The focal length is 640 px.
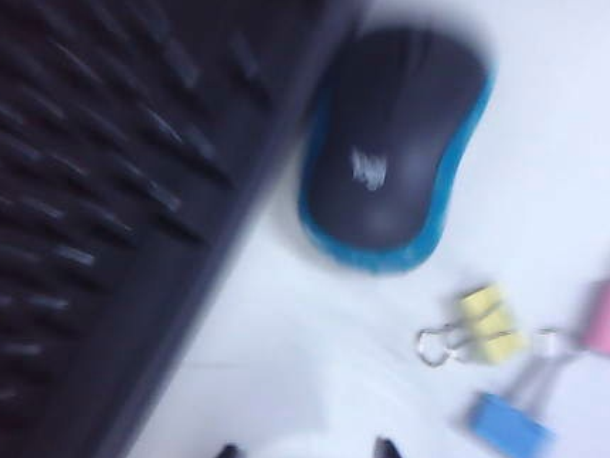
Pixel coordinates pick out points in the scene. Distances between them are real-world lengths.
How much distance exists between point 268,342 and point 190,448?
51 mm

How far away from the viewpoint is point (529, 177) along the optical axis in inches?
9.25

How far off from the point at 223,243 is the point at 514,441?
0.127 meters

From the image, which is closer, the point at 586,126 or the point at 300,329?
the point at 586,126

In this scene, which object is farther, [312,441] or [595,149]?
[312,441]

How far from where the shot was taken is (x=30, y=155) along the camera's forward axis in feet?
0.821

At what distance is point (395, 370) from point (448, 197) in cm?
7.0

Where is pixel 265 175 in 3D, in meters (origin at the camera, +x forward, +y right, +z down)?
(0.242, -0.014, -0.020)

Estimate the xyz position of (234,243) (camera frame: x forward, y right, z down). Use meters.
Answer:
(0.252, -0.027, 0.005)

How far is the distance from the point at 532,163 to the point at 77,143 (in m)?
0.169

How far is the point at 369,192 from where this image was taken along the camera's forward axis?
0.212 m

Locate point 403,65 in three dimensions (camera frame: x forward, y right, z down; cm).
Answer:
(21.8, 3.4, -5.6)

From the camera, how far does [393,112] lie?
21.3 cm

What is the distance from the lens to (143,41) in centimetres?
24.4

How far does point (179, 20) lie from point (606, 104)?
161mm

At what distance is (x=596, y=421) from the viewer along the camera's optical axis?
8.91 inches

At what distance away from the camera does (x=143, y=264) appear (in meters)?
0.245

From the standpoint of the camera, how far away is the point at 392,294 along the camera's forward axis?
0.246 metres

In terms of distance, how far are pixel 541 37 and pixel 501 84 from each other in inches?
0.91

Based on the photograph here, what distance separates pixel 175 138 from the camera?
24.2cm
